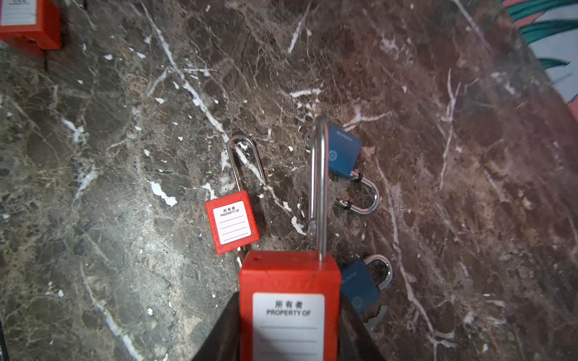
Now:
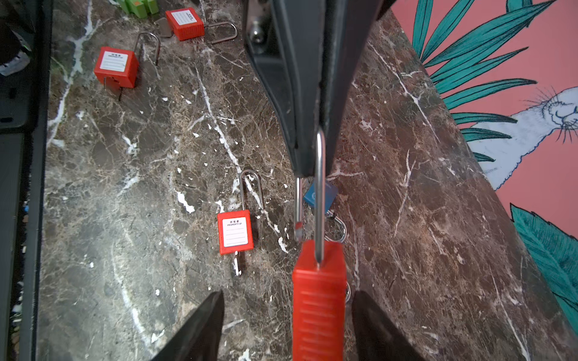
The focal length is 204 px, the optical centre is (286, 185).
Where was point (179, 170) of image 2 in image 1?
[146, 152]
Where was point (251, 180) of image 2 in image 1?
[244, 148]
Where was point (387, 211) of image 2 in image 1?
[428, 158]
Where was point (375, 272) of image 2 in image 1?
[420, 239]
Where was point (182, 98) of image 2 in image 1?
[132, 51]
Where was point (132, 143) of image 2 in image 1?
[77, 128]
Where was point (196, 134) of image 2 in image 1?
[160, 100]
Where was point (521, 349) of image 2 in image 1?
out of view
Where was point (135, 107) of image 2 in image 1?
[69, 76]
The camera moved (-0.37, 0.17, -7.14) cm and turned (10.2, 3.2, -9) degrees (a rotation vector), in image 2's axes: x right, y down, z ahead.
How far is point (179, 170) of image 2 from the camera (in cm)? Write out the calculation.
Match in image 1: (146, 152)
Lens distortion: small
With the camera's turn undone = (146, 152) rotated by (-10.2, -3.2, 9) degrees = (136, 165)
Disparity in x = 136 - 179 = -43 px
Pixels from centre = 136 - 286 = -150 px
Depth = (focal length * move right - pixels from centre * move ahead) / disparity = (204 * (-0.37) - (-150) * (-7.14)) / (-43) = (-75.48 - 1071) / (-43) = -1146.48 / (-43) = 26.7 cm
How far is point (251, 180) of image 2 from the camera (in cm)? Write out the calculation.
Match in image 1: (244, 148)
Lens distortion: small
With the camera's turn undone = (244, 148) rotated by (-10.2, -3.2, 9) degrees = (236, 177)
Disparity in x = 236 - 251 = -15 px
Pixels from centre = 236 - 286 = -50 px
Depth = (focal length * move right - pixels from centre * move ahead) / disparity = (204 * (-0.37) - (-50) * (-7.14)) / (-15) = (-75.48 - 357) / (-15) = -432.48 / (-15) = 28.8 cm
